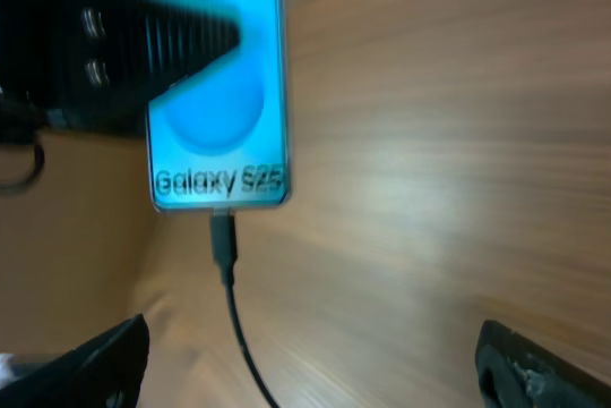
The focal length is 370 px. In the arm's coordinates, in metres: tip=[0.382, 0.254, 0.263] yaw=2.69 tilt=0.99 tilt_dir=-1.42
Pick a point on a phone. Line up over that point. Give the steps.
Phone: at (216, 125)
Spot straight below the gripper: (535, 333)
Offset right in the image ≈ -0.057 m
Offset up in the image ≈ 0.086 m
Image right, in the arm's axes = (cos(yaw), sin(yaw)) = (cos(2.69), sin(2.69)) = (-0.900, 0.436)
Image up, in the arm's axes = (-sin(yaw), cos(yaw)) = (-0.436, -0.900)
Move = offset right · image right + offset up · image up = -0.057 · (-0.900, 0.436) + 0.086 · (-0.436, -0.900) = (0.014, -0.102) m
New position = tip + move = (0.382, 0.254) + (0.014, -0.102) = (0.396, 0.152) m
Distance to move = √(0.014² + (-0.102)²) = 0.103 m
Lined up before the move (within 0.02 m)? 0.103 ≥ 0.02, so no
